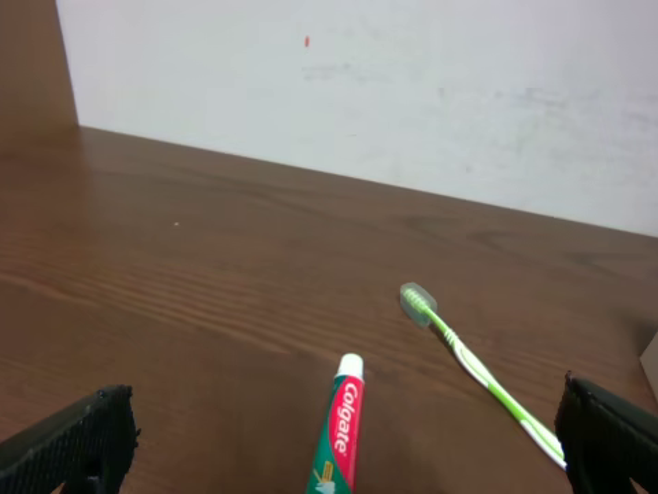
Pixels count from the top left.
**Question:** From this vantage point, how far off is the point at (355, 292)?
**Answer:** Around 40.5 centimetres.

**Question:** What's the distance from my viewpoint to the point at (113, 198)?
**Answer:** Its depth is about 51.2 centimetres.

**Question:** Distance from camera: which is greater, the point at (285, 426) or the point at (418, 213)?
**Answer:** The more distant is the point at (418, 213).

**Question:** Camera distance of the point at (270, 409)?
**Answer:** It's 28.8 centimetres away.

